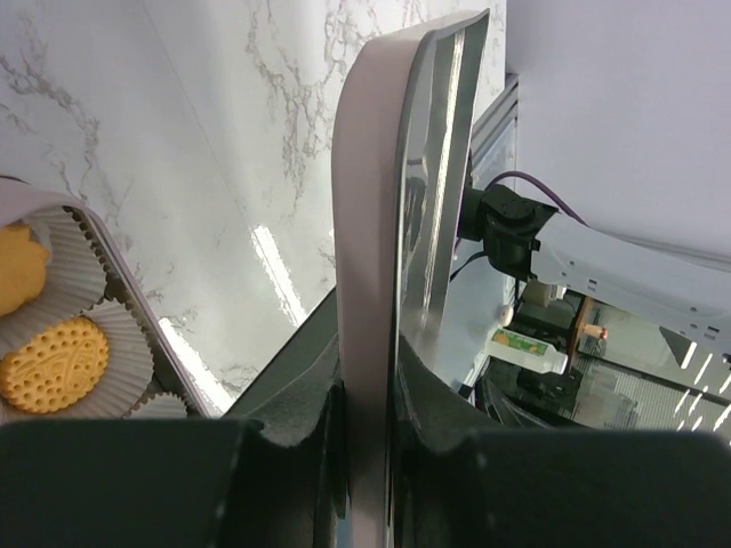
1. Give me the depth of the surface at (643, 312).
42 cm.
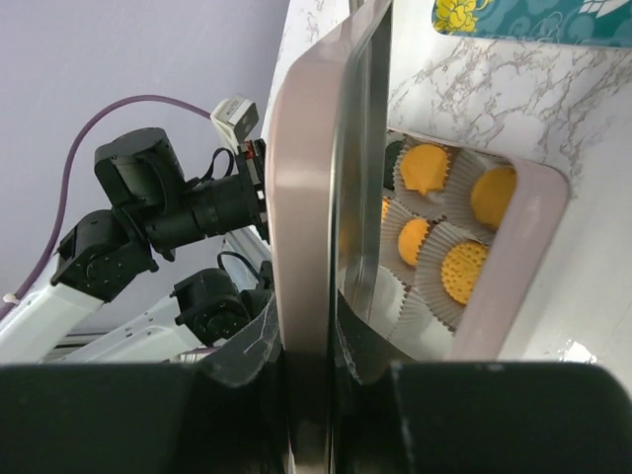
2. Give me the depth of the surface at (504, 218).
28 cm.
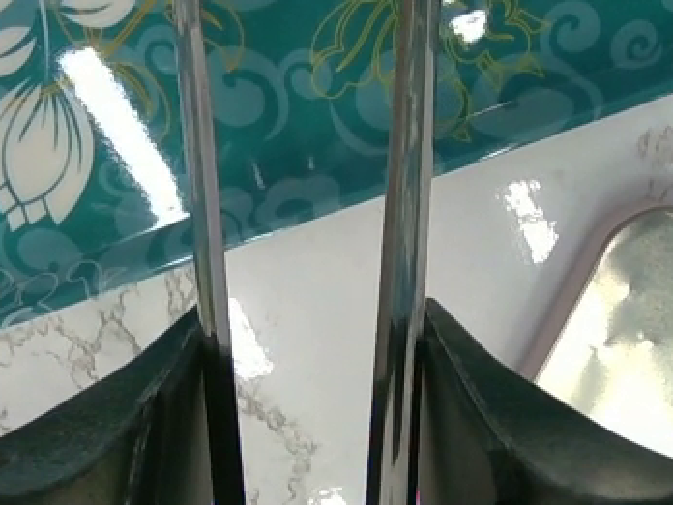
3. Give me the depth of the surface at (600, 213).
23 cm.
